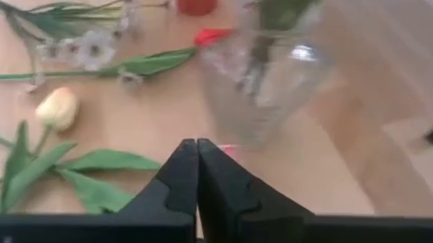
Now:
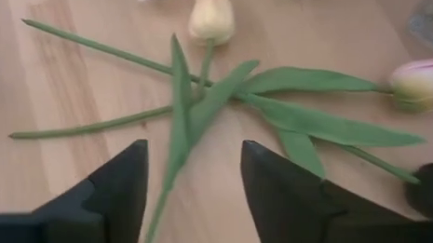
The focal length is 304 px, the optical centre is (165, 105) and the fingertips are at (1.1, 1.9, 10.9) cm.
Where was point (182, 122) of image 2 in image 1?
[2, 188]
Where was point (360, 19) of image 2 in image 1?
[181, 114]
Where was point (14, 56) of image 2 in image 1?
out of view
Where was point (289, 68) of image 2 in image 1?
[106, 150]
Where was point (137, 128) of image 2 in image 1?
out of view
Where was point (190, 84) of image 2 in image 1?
[25, 159]
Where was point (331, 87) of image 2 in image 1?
[124, 165]
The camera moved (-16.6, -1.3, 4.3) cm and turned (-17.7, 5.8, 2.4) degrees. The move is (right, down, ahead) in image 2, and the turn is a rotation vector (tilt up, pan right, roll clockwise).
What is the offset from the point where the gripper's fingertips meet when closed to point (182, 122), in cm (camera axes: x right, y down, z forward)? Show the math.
Match in image 1: (2, 188)
Lens distortion: small
Corrected for the turn = (2, 188) rotated by (17.7, -5.8, -2.4) degrees = (-31, 102)
Parallax in x = -31 - 182 = -213 px
Pixels from centre = -31 - 165 = -196 px
Depth = (focal length × move right - pixels from centre × move ahead) / parallax = (304 × (-16.6) - (-196) × 4.3) / (-213) = (-5046.4 - (-842.8)) / (-213) = -4203.6 / (-213) = 19.7 cm
Right of the camera = (x - centre x) × depth / focal length = (182 - 165) × 19.7 / 304 = 1.1 cm
Down from the camera = (y - centre y) × depth / focal length = (122 - 105) × 19.7 / 304 = 1.1 cm
Offset = (right, down, depth) - fingertips = (1.1, 1.1, 19.7) - (1.1, 1.9, 10.9) = (0.0, -0.8, 8.8) cm
Between the fingers? no
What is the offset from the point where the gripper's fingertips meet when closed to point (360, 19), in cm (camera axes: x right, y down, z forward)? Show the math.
Match in image 1: (181, 114)
Lens distortion: small
Corrected for the turn = (181, 114) rotated by (17.7, -5.8, -2.4) degrees = (148, 18)
Parallax in x = 148 - 360 = -212 px
Pixels from centre = 148 - 165 = -17 px
Depth = (focal length × move right - pixels from centre × move ahead) / parallax = (304 × (-16.6) - (-17) × 4.3) / (-212) = (-5046.4 - (-73.1)) / (-212) = -4973.3 / (-212) = 23.5 cm
Right of the camera ≈ 15.3 cm
Down from the camera ≈ -6.7 cm
Offset = (right, down, depth) - fingertips = (15.3, -6.7, 23.5) - (1.1, 1.9, 10.9) = (14.2, -8.6, 12.6) cm
Between the fingers? no
